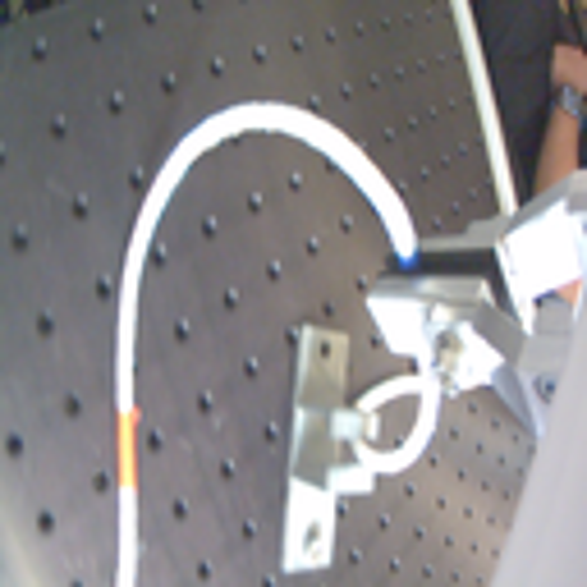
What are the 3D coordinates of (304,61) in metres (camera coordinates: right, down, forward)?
(0.008, -0.089, 0.237)

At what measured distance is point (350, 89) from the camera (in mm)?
256

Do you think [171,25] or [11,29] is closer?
[11,29]

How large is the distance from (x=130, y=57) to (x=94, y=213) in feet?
0.17

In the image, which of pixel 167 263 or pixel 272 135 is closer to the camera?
pixel 167 263

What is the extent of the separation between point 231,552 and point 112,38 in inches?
6.79

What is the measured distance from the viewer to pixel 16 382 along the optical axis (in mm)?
153

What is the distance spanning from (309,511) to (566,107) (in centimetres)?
72.1

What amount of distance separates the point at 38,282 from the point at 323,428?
0.426ft

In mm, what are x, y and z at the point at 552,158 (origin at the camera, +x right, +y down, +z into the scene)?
(413, -158, 673)

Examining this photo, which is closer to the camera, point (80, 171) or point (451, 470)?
point (80, 171)

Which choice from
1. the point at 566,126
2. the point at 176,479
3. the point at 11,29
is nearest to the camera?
the point at 11,29

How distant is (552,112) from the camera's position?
715mm

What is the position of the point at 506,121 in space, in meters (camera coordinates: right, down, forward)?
(0.361, -0.213, 0.728)

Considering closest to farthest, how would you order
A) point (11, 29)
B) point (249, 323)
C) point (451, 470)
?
point (11, 29) < point (249, 323) < point (451, 470)

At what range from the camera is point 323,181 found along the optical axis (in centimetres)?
24.0

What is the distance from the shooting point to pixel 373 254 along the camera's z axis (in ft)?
0.85

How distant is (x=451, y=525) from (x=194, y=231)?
0.741 ft

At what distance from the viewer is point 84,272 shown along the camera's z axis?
0.17 meters

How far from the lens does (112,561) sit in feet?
0.56

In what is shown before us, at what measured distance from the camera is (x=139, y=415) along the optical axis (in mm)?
180

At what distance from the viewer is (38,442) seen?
15.7 cm

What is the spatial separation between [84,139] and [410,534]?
0.785 feet
